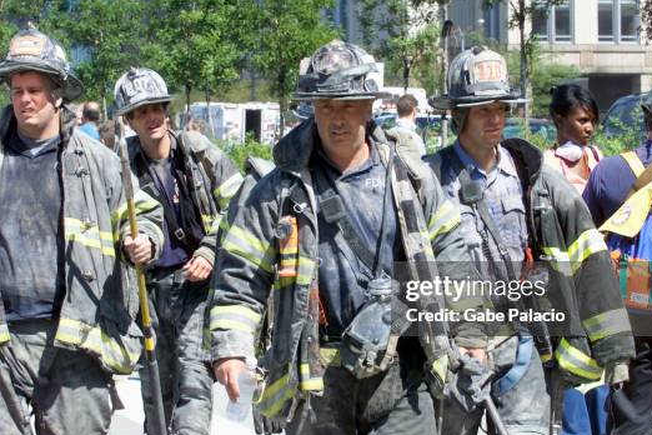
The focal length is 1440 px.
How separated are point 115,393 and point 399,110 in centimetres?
815

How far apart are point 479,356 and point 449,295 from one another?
402mm

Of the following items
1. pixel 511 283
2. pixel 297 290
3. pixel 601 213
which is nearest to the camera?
pixel 297 290

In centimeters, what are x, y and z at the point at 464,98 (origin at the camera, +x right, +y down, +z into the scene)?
(58, -50, 603)

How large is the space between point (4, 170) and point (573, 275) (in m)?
2.37

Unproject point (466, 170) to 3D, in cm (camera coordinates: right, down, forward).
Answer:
(59, -20, 602)

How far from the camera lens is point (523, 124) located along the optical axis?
63.0ft

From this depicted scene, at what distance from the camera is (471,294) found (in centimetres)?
532

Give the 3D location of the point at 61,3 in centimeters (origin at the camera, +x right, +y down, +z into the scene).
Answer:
(-832, -674, 4530)

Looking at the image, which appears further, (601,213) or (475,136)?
(601,213)

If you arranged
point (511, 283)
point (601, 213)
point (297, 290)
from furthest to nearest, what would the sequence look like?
point (601, 213)
point (511, 283)
point (297, 290)

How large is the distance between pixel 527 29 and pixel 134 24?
2205 centimetres

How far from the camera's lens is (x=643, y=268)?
6.75 metres

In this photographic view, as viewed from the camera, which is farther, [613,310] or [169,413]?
[169,413]

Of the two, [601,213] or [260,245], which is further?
[601,213]

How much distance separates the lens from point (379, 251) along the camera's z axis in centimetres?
502

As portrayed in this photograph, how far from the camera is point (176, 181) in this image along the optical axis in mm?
7615

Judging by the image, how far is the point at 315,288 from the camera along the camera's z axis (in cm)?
493

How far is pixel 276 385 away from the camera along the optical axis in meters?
5.03

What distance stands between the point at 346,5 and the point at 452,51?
185ft

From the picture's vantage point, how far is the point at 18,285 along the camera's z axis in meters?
5.73

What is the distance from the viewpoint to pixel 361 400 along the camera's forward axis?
5.03 m

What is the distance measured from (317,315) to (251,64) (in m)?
26.2
